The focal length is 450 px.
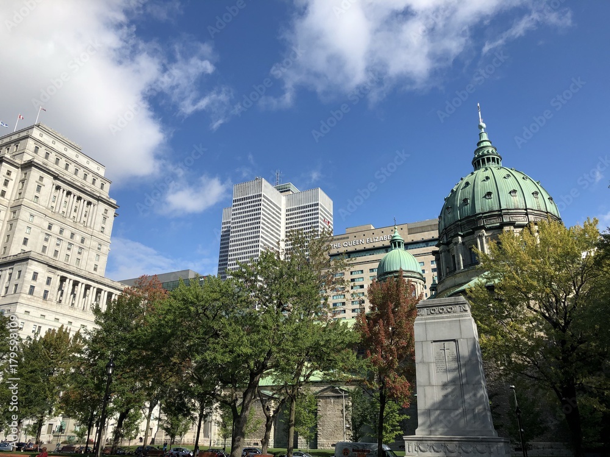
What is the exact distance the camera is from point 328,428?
195 ft

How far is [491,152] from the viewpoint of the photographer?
254 feet

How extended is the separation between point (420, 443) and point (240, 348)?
12730mm

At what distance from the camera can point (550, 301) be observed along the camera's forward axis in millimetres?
31125

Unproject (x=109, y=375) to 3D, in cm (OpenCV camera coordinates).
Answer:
(-1099, 828, 2503)

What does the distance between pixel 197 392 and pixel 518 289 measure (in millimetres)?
23470

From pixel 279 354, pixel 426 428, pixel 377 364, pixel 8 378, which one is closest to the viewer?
pixel 426 428

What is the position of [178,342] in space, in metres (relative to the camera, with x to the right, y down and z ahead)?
(-8.62, 7.75, 30.33)

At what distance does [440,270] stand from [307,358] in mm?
44059

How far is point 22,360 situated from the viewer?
44.0m

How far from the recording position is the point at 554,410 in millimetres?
41344

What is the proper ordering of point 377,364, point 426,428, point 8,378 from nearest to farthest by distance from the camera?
point 426,428 < point 377,364 < point 8,378

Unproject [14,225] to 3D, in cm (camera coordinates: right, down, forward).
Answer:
(-5196, -49, 7962)

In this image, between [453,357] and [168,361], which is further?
[168,361]

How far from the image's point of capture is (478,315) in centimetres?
3316

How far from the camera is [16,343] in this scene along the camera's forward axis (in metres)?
45.7

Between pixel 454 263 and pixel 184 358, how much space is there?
45.5m

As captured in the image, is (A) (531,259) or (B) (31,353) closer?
(A) (531,259)

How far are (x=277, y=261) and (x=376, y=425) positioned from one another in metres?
23.4

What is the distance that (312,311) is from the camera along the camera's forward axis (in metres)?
32.2

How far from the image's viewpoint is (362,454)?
3512 cm

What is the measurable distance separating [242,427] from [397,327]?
1334 centimetres

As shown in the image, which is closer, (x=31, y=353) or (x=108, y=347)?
(x=108, y=347)
